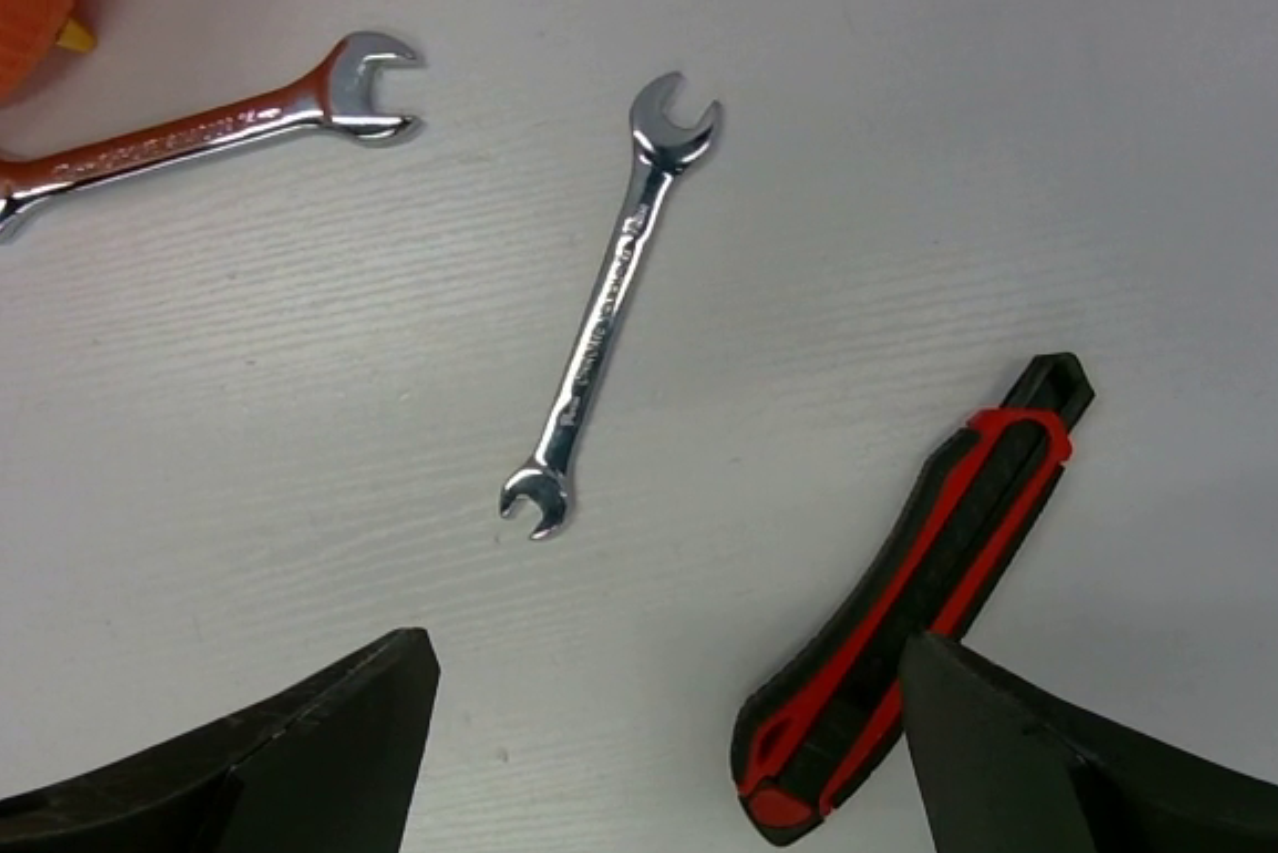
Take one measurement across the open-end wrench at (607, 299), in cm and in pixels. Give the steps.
Actual size ≈ 11.4 cm
Opposite edges: (533, 503), (672, 122)
Size in pixels = sqrt((672 - 533)^2 + (503 - 122)^2) = 406 px
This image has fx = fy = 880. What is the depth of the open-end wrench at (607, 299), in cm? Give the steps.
Distance from the camera = focal length * actual size / size in pixels = 880 * 11.4 / 406 = 24.7 cm
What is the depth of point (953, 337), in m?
0.244
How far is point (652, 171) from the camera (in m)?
0.242
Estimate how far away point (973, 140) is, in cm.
23.7
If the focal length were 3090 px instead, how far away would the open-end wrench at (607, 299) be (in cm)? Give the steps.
Distance from the camera = focal length * actual size / size in pixels = 3090 * 11.4 / 406 = 86.8 cm
